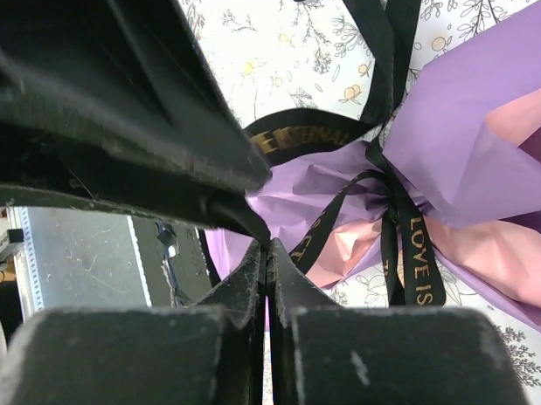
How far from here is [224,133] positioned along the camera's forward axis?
0.12 meters

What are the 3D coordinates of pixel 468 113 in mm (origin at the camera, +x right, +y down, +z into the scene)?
(80, -36, 137)

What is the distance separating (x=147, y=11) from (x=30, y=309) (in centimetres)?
78.2

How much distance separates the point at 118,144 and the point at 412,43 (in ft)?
0.75

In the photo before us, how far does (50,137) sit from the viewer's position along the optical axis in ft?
0.37

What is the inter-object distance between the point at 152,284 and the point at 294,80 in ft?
0.99

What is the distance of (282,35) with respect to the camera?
0.31 meters

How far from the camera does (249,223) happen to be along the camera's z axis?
13.2 centimetres

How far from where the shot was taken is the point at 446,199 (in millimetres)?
145

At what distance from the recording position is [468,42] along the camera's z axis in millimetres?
159

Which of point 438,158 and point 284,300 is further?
point 438,158

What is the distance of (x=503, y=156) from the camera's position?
0.357ft

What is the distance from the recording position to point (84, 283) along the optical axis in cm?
54.2

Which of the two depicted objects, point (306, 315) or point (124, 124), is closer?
point (306, 315)

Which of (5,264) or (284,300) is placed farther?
(5,264)

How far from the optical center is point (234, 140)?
120 millimetres

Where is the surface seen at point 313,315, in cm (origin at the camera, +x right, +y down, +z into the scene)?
(0.4, 1.1, 3.4)

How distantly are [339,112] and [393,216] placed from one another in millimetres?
112

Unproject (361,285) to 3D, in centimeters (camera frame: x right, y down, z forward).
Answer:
(7.3, 6.7, 27.2)

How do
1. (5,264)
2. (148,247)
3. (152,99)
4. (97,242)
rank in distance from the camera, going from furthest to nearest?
1. (5,264)
2. (97,242)
3. (148,247)
4. (152,99)

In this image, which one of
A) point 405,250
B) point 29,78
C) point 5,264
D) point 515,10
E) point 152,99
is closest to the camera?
point 29,78

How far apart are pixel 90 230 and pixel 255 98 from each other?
1.171 feet

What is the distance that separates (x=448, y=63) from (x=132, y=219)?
1.334ft
